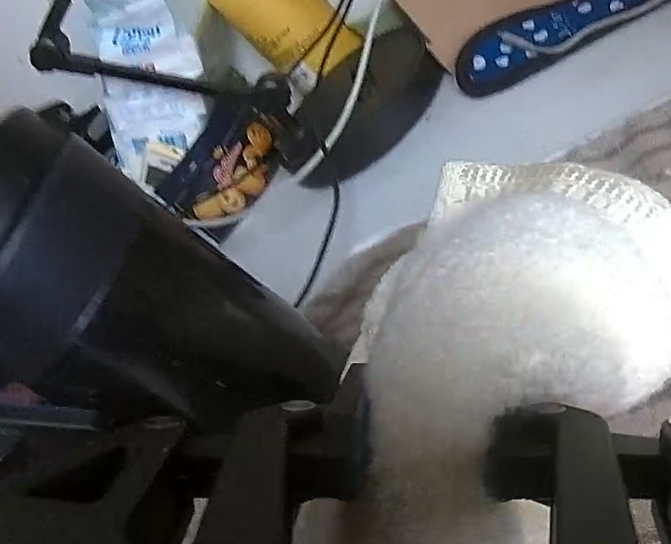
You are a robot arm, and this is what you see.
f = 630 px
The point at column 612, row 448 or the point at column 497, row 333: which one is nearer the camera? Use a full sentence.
Between the point at column 612, row 448 and the point at column 497, row 333, the one that comes first in depth is the point at column 612, row 448.
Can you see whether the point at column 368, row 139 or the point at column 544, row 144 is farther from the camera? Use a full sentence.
Of the point at column 368, row 139 and the point at column 544, row 144, the one sitting further away is the point at column 368, row 139.
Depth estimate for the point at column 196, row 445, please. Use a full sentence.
Relative to the camera, the point at column 196, row 445 sits at a depth of 0.093 m.
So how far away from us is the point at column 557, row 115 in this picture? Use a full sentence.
In camera coordinates, the point at column 557, row 115 has a depth of 0.342 m.
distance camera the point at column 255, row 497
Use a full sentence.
The picture puts the point at column 255, row 497 at a depth of 0.072 m.
